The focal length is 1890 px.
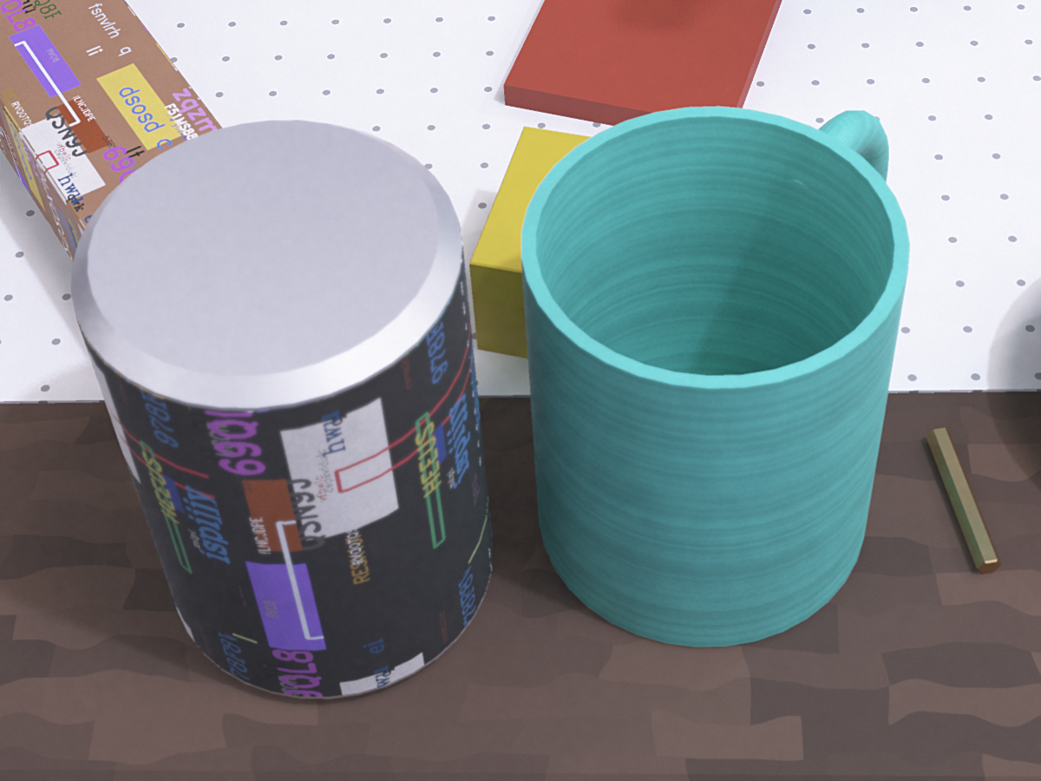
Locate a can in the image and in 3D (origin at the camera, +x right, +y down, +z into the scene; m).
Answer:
(296, 399), at (-0.040, 0.002, 0.334)

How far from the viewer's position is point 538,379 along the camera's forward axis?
1.270ft

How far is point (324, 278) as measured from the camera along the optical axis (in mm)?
347

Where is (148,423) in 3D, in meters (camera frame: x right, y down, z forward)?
(-0.068, 0.006, 0.348)

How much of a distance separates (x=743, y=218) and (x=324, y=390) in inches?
4.87

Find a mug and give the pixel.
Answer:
(711, 292)

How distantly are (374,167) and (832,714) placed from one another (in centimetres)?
15.5

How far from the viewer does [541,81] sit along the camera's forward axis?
52.9 centimetres

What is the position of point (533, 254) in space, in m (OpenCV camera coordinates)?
(0.002, -0.027, 0.373)

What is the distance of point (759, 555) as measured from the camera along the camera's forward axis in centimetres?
39.4

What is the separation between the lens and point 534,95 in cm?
52.8

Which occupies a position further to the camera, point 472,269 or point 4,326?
point 4,326

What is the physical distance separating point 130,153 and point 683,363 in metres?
0.149

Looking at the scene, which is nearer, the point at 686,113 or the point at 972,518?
the point at 686,113

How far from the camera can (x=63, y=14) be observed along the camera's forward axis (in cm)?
51.2

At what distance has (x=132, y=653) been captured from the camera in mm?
427

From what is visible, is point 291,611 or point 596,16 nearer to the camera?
point 291,611

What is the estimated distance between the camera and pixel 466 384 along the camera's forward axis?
1.224 ft

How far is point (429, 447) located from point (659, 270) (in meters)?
0.091
